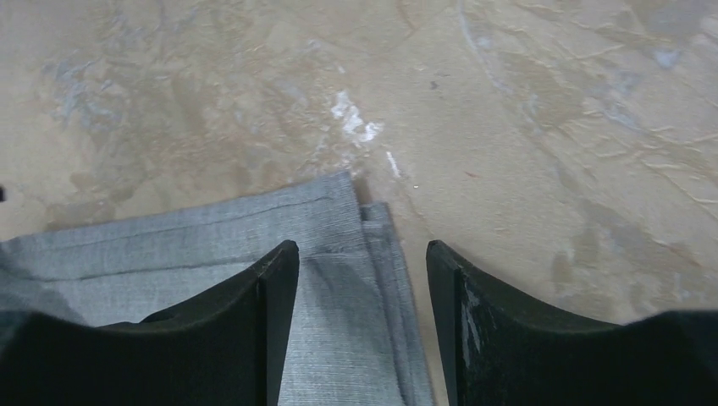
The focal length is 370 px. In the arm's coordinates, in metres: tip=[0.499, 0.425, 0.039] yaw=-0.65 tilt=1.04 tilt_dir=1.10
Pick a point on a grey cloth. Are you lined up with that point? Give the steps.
Grey cloth: at (98, 275)
Spot straight below the gripper: (371, 247)
Error right in the picture ~ -0.163 m
Error up in the picture ~ -0.016 m
Picture right, in the arm's axes = (cos(yaw), sin(yaw)) = (cos(-0.65), sin(-0.65)) = (0.796, -0.605)
Picture up, in the arm's axes = (-sin(yaw), cos(yaw)) = (0.605, 0.796)
Move = error right * picture right + error up * picture up = -0.163 * (0.796, -0.605) + (-0.016) * (0.605, 0.796) = (-0.139, 0.086) m
Target = tip + move = (0.499, 0.425) + (-0.139, 0.086) = (0.360, 0.511) m
Length of the move = sqrt((-0.139)**2 + 0.086**2) = 0.163 m
Lined up (within 0.02 m)? 0.163 >= 0.02, so no
